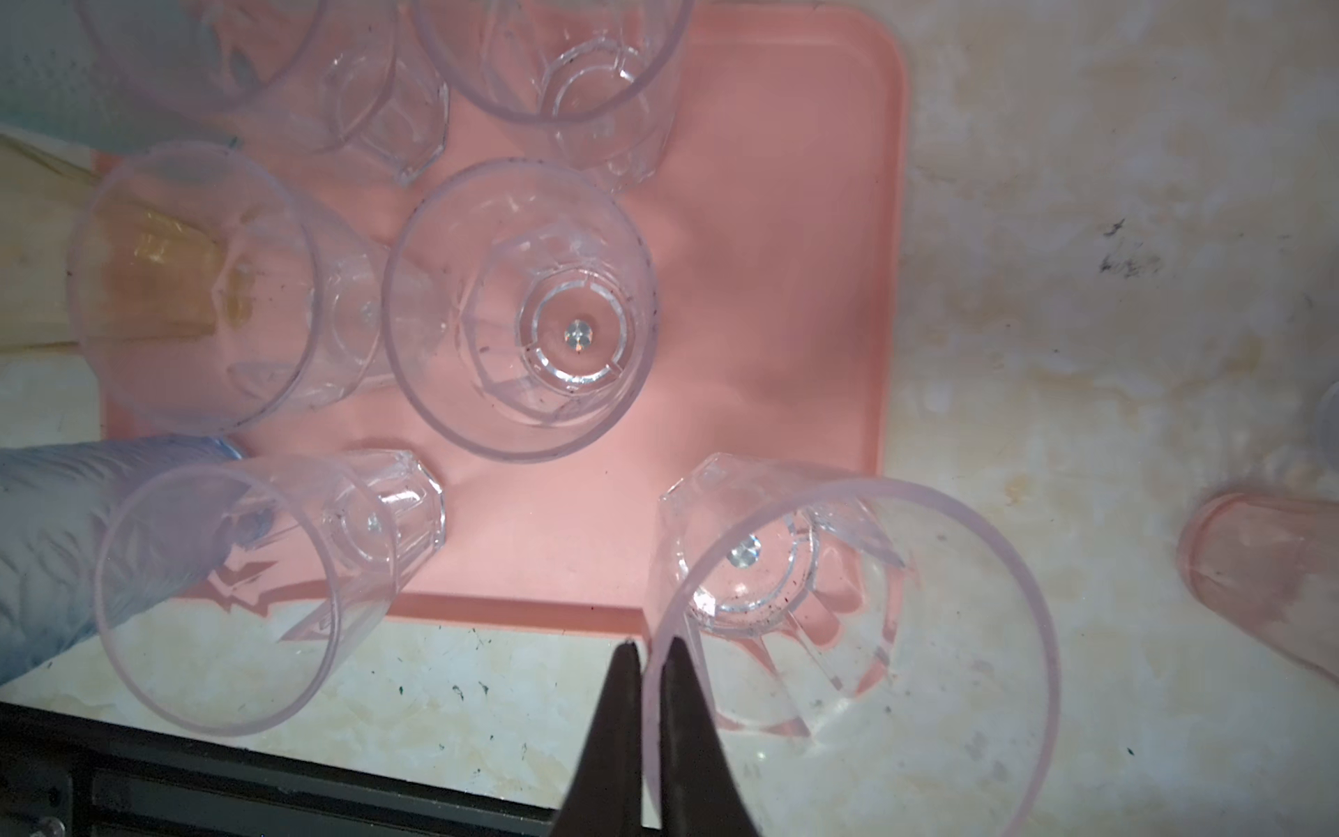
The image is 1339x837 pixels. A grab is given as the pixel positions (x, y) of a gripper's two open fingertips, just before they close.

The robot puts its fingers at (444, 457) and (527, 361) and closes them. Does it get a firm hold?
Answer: Yes

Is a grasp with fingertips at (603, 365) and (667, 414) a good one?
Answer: Yes

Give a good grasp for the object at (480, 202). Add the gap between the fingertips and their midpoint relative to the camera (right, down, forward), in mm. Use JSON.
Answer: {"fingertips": [[556, 357], [615, 496]], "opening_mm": 53, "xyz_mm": [-24, 10, 173]}

